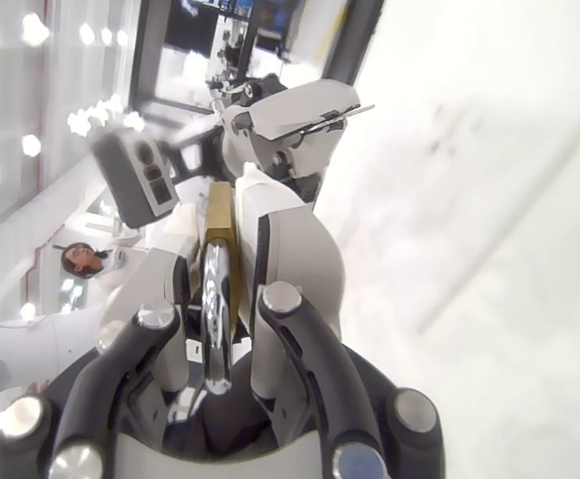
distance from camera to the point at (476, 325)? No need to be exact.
25 cm
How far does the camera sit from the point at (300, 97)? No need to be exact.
22 cm
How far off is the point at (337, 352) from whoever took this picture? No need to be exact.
8 cm
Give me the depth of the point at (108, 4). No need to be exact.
468 cm
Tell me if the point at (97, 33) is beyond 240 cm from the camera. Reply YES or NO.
YES
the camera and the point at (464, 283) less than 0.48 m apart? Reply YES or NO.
YES
